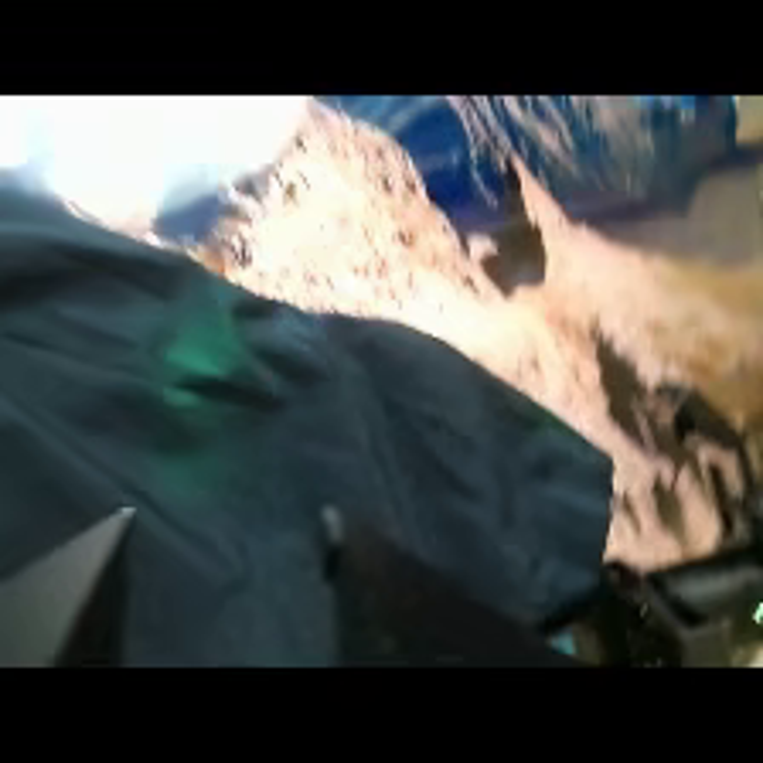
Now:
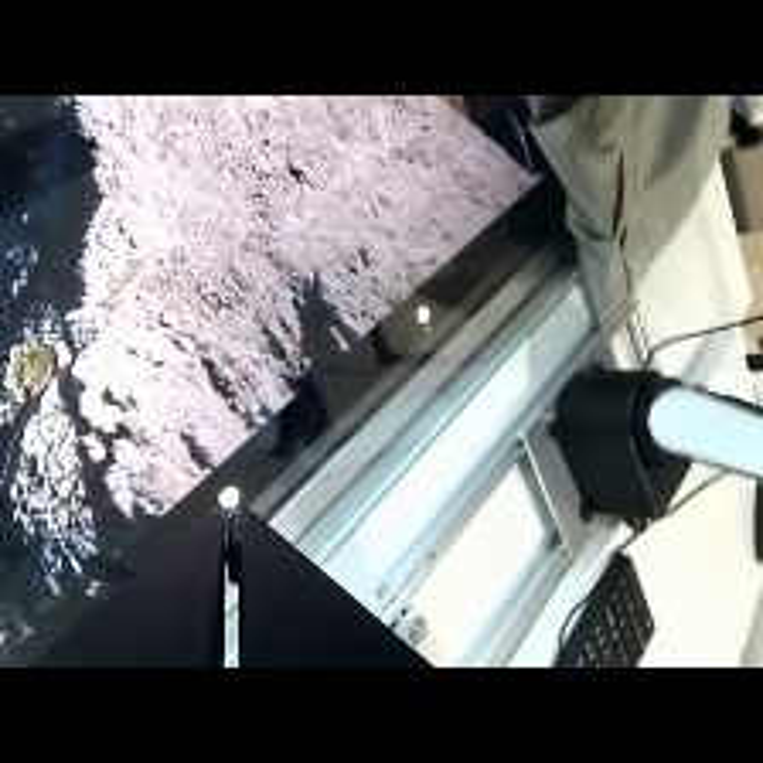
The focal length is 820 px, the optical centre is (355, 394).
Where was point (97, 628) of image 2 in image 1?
on the gripper
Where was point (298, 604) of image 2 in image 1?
on the gripper
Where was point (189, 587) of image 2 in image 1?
on the gripper
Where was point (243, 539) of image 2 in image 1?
on the gripper
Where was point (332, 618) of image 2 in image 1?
on the gripper
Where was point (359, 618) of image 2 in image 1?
on the gripper
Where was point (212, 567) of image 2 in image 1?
on the gripper
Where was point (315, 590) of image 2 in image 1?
on the gripper
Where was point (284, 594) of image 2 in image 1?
on the gripper
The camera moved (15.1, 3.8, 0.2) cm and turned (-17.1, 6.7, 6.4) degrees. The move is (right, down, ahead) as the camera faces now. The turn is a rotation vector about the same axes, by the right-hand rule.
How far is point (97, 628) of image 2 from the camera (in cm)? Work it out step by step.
Same point in image 1: it moves with the camera, so can't triangulate
Depth by eye: about 10.9 cm
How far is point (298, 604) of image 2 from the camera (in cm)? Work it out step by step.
Same point in image 1: it moves with the camera, so can't triangulate
Depth by eye: about 11.7 cm
